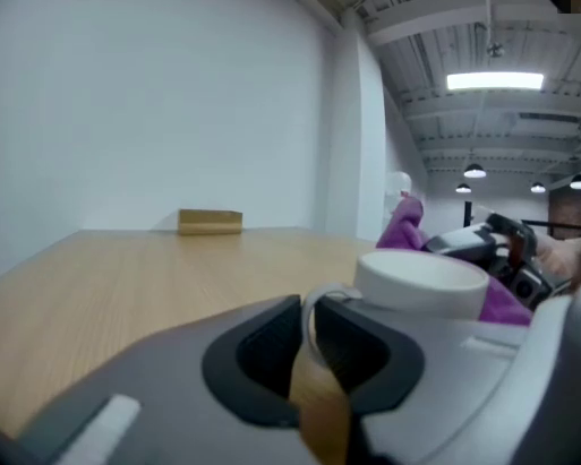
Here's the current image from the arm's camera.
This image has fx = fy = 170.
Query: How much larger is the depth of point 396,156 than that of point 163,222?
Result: 64 in.
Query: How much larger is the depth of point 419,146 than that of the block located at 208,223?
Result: 92 in.
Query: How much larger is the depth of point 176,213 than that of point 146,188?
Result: 3 in.
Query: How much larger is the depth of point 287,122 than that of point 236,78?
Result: 9 in.
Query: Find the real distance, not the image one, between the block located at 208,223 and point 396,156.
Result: 107 in.
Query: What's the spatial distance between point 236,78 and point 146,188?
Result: 24 in.
